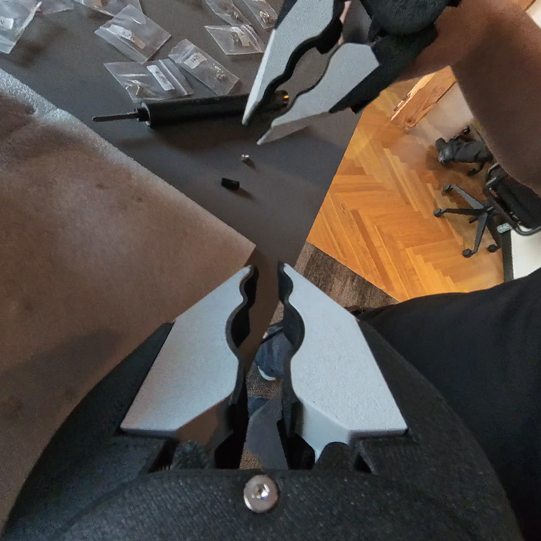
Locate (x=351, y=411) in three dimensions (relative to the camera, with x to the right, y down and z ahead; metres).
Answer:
(0.019, 0.034, 0.065)

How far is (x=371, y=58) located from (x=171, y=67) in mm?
184

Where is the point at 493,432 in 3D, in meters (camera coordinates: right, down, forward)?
(0.152, 0.112, 0.188)

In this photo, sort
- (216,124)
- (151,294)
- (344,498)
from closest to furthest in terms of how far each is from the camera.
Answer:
1. (344,498)
2. (151,294)
3. (216,124)

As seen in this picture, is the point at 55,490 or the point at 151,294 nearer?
the point at 55,490

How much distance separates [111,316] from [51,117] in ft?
0.499

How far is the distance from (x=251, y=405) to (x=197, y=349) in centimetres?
105.0

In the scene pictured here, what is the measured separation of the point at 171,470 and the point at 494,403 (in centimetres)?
23.7

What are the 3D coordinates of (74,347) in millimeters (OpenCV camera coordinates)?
(-111, 45, 159)

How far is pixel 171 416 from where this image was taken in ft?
0.210

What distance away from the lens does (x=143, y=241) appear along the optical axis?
0.662ft

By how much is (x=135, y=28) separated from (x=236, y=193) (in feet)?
0.605

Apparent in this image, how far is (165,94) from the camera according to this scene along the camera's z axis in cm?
26.9

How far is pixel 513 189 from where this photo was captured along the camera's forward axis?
80.96 inches

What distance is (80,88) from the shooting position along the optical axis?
0.235 meters

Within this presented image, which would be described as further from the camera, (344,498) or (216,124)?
(216,124)

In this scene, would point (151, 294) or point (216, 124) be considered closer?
point (151, 294)

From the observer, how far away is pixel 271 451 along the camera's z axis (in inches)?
19.37

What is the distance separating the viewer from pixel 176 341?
0.086 meters

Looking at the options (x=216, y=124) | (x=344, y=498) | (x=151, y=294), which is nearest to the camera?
(x=344, y=498)

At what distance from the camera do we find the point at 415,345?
0.935 feet

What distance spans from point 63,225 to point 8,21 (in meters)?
0.174

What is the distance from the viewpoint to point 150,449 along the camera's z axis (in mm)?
57
